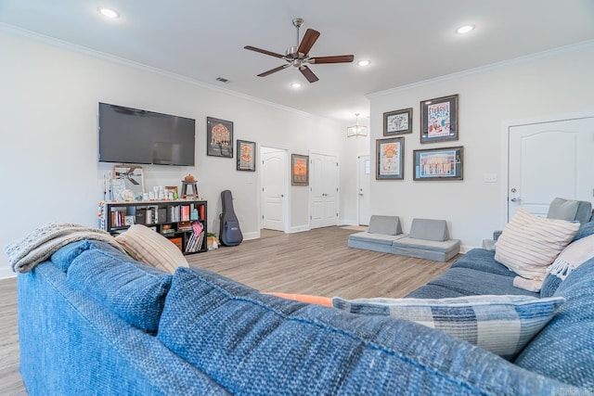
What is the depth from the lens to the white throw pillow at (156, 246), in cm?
131.4
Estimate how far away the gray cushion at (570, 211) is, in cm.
217.6
